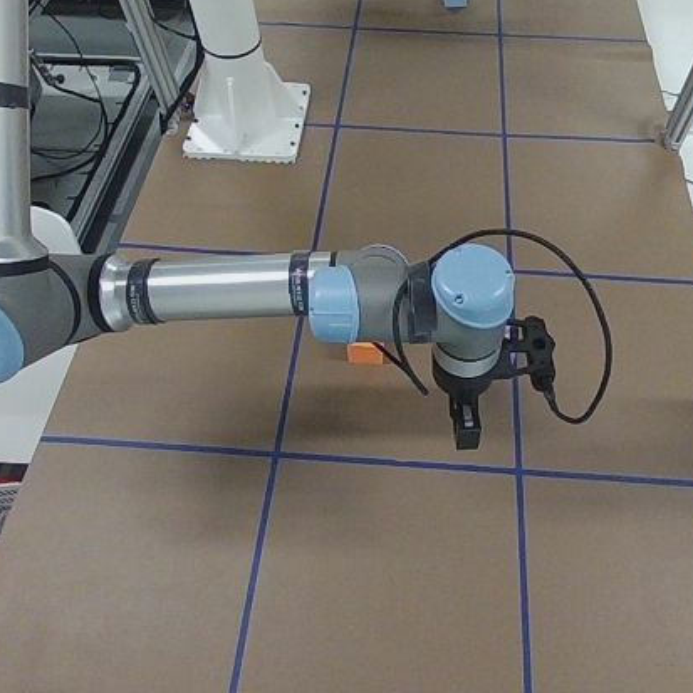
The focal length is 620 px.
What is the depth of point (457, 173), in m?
1.392
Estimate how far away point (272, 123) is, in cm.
144.8
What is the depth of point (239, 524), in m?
0.960
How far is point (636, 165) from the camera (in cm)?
140.8
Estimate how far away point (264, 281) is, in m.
0.706
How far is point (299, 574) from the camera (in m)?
0.917
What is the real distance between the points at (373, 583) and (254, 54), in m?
1.024
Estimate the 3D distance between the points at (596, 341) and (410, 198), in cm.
49.1
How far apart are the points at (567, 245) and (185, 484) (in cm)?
85.5
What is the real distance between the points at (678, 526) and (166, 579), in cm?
77.7
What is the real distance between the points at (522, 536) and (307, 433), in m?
0.380
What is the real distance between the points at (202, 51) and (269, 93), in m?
0.163
